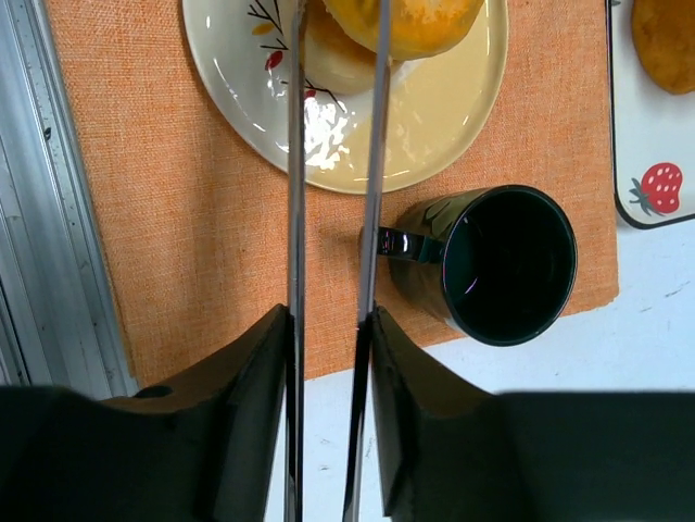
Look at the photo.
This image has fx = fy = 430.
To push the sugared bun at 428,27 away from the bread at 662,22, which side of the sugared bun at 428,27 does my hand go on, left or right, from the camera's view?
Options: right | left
right
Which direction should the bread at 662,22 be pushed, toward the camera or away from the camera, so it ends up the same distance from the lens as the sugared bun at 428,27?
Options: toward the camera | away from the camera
toward the camera
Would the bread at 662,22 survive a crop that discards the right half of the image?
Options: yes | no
no
